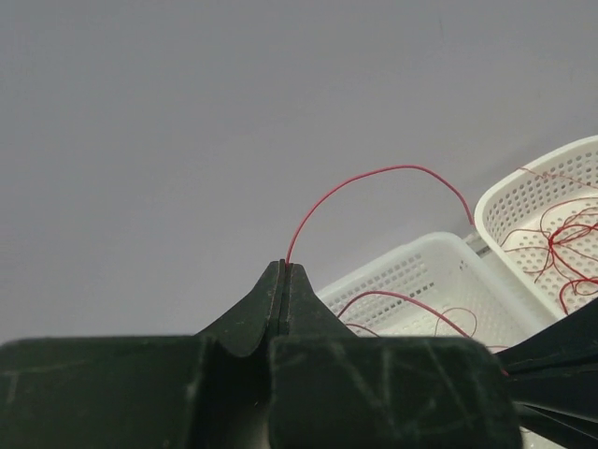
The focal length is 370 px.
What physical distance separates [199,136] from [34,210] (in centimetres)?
16.6

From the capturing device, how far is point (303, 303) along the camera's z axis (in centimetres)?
9.8

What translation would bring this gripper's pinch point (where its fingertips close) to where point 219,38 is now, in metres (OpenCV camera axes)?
(-0.063, -0.176, 0.154)

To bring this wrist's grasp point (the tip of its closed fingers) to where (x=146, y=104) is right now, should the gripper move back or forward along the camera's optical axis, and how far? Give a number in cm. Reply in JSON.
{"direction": "forward", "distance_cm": 16.5}

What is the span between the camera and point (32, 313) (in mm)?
399

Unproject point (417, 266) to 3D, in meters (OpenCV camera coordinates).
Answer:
(0.156, 0.049, 0.494)

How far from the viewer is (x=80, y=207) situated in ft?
1.143

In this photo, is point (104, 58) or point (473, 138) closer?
point (104, 58)

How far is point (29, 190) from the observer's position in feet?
1.058

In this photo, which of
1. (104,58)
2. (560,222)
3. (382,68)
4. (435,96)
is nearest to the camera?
(104,58)

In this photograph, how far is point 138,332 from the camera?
0.469m

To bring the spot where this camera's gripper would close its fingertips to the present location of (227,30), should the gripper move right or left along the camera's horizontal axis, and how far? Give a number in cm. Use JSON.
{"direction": "left", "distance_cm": 5.6}

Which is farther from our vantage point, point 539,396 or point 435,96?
point 435,96

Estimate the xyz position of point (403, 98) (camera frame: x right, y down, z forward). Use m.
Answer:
(0.111, -0.143, 0.399)

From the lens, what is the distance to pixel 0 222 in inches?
13.00

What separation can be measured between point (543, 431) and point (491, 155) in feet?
1.396

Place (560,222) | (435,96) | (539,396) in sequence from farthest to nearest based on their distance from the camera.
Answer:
(560,222) → (435,96) → (539,396)

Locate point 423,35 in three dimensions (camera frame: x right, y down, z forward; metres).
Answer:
(0.123, -0.195, 0.364)

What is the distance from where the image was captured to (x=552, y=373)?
0.118 m

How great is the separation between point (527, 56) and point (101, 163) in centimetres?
47.4

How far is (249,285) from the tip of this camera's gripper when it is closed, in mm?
347

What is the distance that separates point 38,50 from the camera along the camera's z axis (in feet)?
0.870

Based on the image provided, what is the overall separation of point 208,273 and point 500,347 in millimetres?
361

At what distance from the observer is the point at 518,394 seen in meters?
0.126

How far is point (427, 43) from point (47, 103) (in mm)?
353

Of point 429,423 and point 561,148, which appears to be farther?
point 561,148

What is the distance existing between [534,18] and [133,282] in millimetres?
534
